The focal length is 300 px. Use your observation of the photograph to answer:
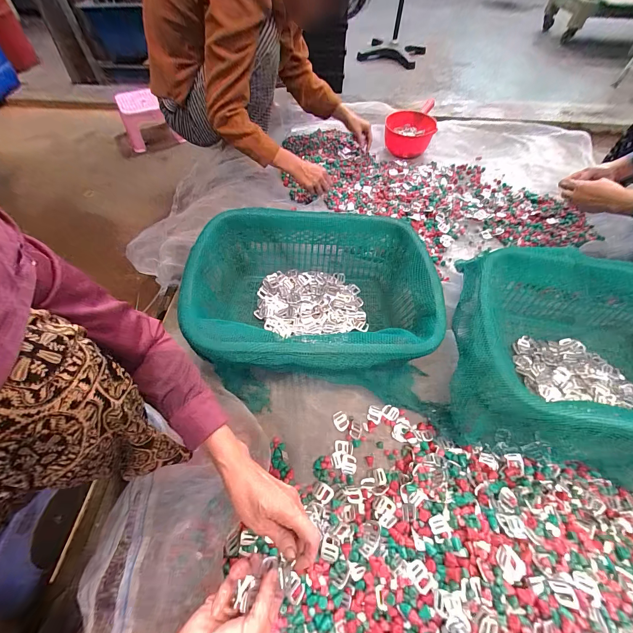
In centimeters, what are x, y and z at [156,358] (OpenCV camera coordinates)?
(-19.6, 5.1, 36.5)

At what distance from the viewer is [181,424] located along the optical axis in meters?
0.36

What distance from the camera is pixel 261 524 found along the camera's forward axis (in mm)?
329

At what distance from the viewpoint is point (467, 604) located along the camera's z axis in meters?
0.38

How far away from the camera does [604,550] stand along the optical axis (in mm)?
433

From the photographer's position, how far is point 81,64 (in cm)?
163.5

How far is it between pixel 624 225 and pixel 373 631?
1273 millimetres

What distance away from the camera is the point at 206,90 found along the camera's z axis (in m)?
0.82

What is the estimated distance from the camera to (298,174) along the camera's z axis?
32.69 inches

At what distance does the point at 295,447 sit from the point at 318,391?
111mm

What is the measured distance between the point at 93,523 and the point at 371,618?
0.45m

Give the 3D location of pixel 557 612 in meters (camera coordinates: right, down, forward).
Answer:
(0.296, 0.363, 0.365)

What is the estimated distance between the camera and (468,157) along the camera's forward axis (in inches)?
49.99

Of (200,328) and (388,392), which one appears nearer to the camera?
(200,328)

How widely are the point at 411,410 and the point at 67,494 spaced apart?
0.74m

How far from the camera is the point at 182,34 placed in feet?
2.38

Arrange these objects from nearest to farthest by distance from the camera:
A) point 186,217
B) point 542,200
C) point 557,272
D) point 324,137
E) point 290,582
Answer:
point 290,582
point 557,272
point 186,217
point 542,200
point 324,137

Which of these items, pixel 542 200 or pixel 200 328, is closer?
pixel 200 328

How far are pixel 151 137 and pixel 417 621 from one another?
2071mm

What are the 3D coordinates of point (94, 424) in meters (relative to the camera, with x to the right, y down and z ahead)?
(-0.169, 0.082, 0.226)

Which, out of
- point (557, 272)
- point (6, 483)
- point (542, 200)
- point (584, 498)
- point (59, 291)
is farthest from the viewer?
point (542, 200)

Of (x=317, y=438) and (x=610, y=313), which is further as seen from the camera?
(x=610, y=313)

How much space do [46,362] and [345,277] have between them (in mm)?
627
